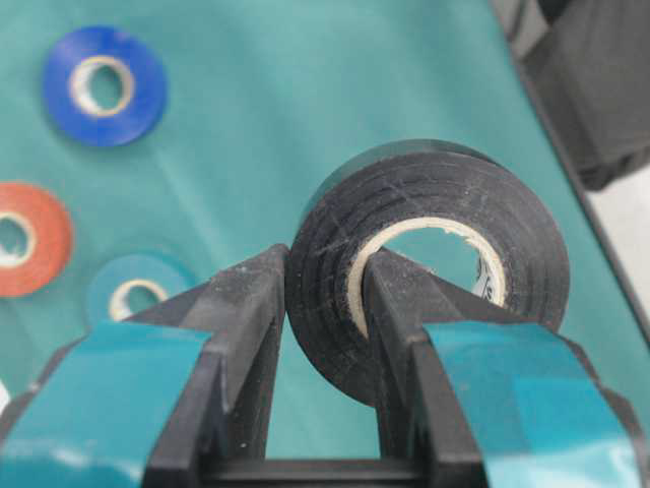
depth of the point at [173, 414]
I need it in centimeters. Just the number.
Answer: 7.7
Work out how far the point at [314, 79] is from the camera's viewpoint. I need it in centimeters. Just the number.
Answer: 42.5
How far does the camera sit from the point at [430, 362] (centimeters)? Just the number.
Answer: 9.2
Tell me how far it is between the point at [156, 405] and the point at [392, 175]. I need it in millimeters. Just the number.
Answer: 78
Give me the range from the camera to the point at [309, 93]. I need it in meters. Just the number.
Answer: 0.427
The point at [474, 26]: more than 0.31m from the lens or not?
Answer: yes
